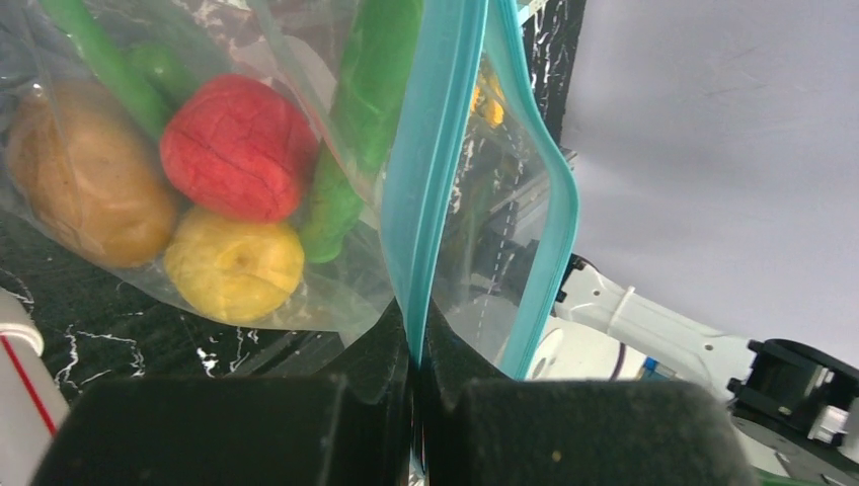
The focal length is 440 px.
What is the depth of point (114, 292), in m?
0.27
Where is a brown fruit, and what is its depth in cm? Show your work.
Pixel: (90, 182)
Endpoints: (38, 220), (143, 134)
Apparent span = sqrt((143 - 38)^2 + (220 - 134)^2) = 136 px
Physical span: about 6.3 cm
Depth = focal length * physical span / apparent span = 440 * 6.3 / 136 = 20.4 cm
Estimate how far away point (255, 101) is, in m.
0.21
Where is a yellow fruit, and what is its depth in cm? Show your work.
Pixel: (234, 260)
Endpoints: (165, 255), (299, 282)
Apparent span = sqrt((299 - 165)^2 + (282 - 255)^2) = 137 px
Physical span: about 6.8 cm
Depth = focal length * physical span / apparent span = 440 * 6.8 / 137 = 21.8 cm
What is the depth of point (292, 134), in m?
0.22
